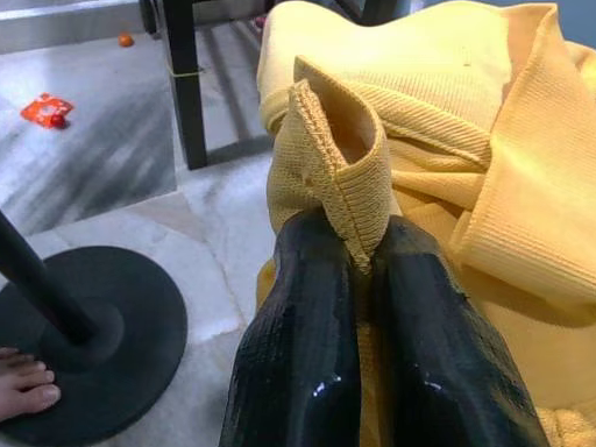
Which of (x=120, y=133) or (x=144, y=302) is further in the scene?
(x=120, y=133)

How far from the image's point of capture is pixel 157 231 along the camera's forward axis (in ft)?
2.899

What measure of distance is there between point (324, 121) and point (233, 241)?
0.820 meters

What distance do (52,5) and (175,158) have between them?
41.7 cm

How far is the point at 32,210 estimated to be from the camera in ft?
2.885

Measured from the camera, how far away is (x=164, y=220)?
895 millimetres

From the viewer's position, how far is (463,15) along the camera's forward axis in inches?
5.98

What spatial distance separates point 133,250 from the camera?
32.94 inches

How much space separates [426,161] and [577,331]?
5.0cm

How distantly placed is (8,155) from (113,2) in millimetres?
387

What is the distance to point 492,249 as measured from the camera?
0.091 meters

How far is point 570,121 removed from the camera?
0.381 feet

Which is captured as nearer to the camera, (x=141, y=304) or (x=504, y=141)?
(x=504, y=141)

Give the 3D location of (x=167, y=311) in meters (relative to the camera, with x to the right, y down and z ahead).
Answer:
(-0.212, 0.142, 0.789)

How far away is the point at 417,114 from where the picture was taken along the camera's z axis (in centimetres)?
10.7

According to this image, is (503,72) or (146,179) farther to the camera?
(146,179)

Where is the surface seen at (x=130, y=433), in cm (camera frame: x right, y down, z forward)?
(-23.8, 30.1, 70.5)

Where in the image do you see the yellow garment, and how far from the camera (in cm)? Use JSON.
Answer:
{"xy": [340, 158], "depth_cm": 7.5}
